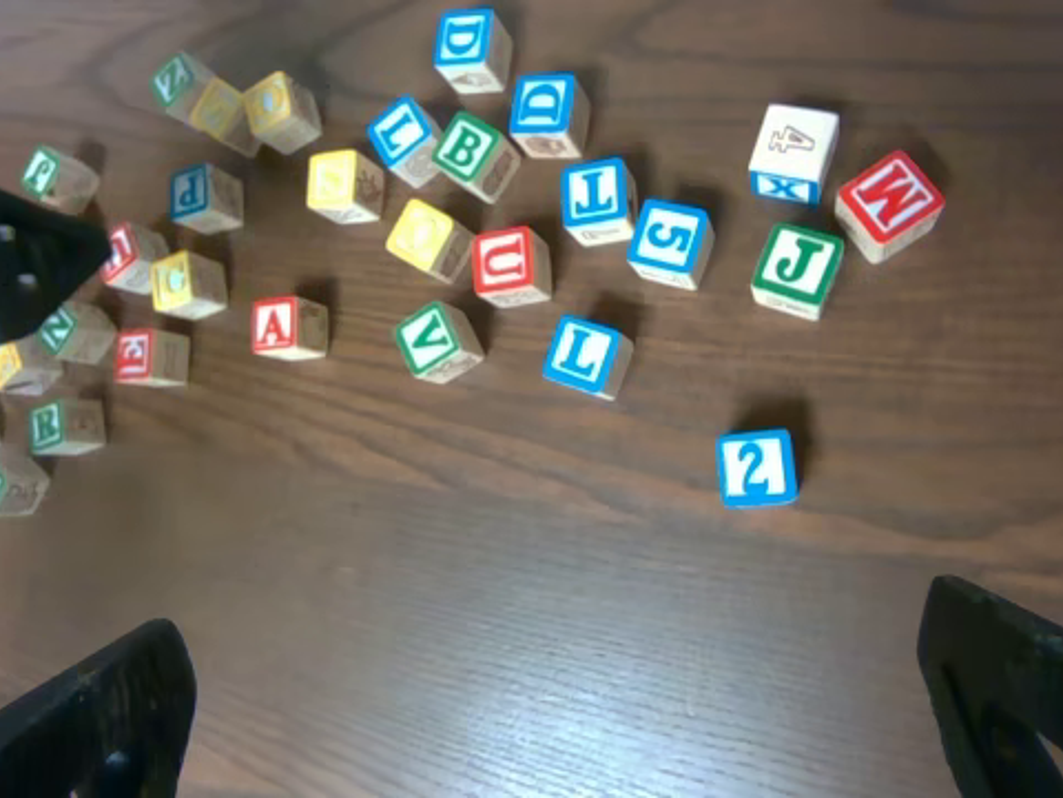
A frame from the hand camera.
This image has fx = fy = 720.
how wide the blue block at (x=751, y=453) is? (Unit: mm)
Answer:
~29 mm
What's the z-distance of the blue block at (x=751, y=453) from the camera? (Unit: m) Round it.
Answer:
~0.30 m
